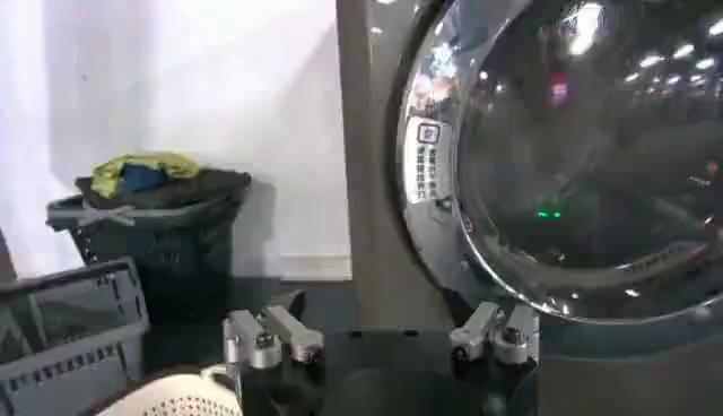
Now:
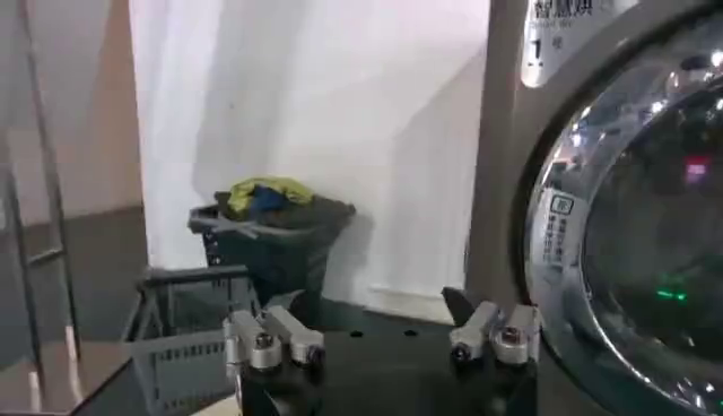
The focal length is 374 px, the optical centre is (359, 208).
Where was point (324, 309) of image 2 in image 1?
[236, 287]
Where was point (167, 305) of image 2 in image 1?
[32, 316]
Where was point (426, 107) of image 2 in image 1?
[310, 58]
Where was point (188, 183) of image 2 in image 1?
[46, 171]
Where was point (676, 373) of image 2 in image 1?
[546, 286]
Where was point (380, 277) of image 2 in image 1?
[291, 245]
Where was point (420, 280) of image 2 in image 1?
[333, 241]
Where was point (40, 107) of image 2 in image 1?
out of view
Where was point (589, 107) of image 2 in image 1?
[440, 23]
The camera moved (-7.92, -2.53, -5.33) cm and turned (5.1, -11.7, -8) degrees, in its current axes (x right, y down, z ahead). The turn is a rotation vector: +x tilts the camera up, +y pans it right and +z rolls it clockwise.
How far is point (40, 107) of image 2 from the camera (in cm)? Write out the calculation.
Same point in image 1: out of view, so can't triangulate
Depth ≈ 112.1 cm
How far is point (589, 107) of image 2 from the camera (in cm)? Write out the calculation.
Same point in image 1: (440, 23)
Lens distortion: small
With the camera's turn undone = (440, 23) rotated by (-5.1, 11.7, 8) degrees = (544, 70)
Disparity in x = 544 - 589 = -45 px
Pixels from centre = 544 - 359 = 185 px
Depth = (focal length · move right - pixels from centre · move ahead) / disparity = (374 · (-7.92) - 185 · (-5.33)) / (-45) = (-2962.08 - (-986.05)) / (-45) = -1976.03 / (-45) = 43.9 cm
